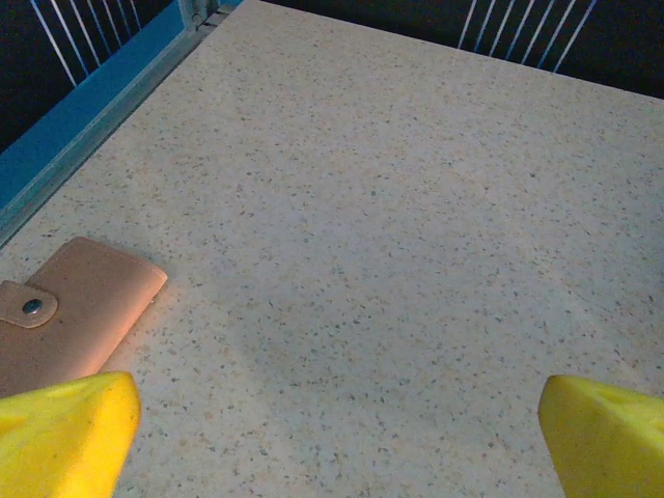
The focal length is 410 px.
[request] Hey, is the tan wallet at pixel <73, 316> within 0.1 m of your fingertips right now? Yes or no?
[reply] No
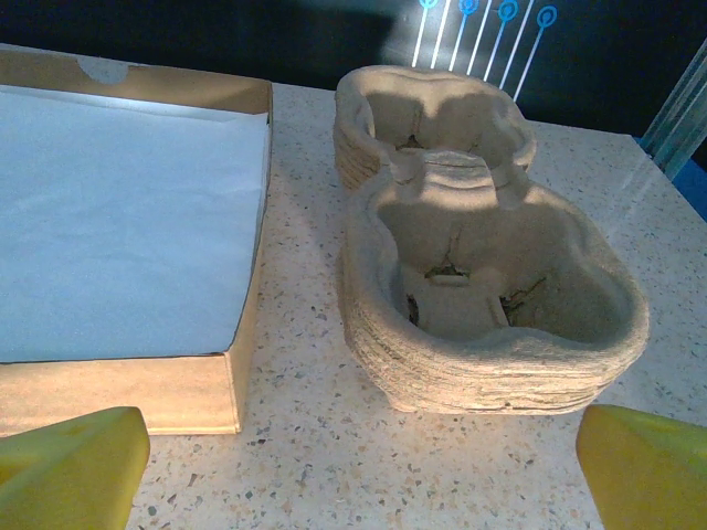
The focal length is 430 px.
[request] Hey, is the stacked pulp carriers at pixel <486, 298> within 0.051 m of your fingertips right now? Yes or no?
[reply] No
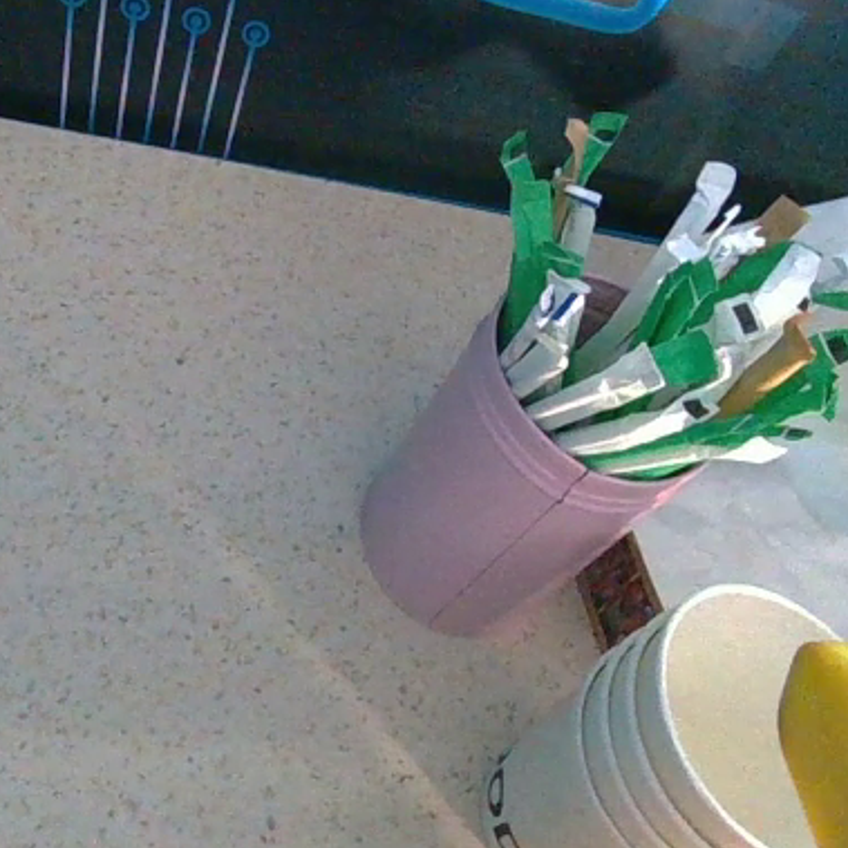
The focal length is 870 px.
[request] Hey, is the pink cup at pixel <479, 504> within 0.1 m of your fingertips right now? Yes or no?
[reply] No
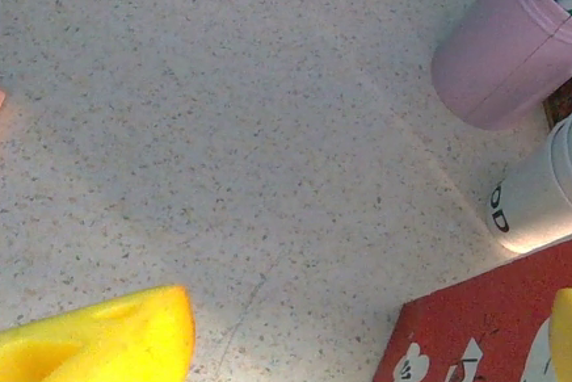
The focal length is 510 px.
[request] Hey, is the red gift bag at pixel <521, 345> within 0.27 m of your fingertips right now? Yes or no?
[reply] Yes
